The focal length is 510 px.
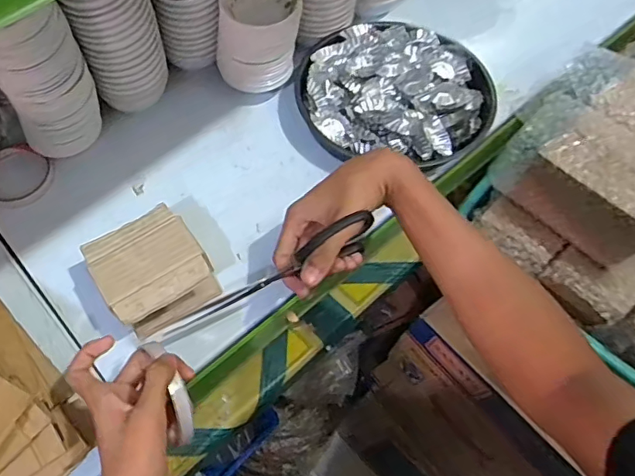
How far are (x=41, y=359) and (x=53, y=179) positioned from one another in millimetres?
215

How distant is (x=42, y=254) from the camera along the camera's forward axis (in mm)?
492

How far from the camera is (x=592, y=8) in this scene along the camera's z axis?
0.76 meters

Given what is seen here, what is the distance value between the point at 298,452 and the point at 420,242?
0.82m

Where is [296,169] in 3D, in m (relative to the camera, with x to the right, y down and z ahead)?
(-0.028, -0.076, 0.580)

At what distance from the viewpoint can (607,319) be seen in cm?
58.2

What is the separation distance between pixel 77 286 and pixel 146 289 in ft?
0.33

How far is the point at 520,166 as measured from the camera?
1.952 feet

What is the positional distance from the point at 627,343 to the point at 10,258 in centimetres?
64.3

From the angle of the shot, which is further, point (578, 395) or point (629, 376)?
point (629, 376)

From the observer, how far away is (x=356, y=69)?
0.62 metres

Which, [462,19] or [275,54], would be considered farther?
[462,19]

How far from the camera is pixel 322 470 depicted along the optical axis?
1.93 meters

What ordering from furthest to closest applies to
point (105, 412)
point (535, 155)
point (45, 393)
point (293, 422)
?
point (293, 422) → point (535, 155) → point (45, 393) → point (105, 412)

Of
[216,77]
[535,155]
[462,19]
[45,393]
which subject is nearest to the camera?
[45,393]

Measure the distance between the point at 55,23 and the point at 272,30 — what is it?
0.23 metres

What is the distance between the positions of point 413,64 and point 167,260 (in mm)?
365

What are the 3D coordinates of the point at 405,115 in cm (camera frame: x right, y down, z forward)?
(8.7, -12.9, 57.6)

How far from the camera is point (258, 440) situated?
2.837 ft

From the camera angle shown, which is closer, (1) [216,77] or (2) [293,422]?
(1) [216,77]

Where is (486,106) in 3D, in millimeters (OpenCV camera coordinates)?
(180, -145, 626)

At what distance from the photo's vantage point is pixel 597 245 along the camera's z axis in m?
0.59

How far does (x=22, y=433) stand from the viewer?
353mm
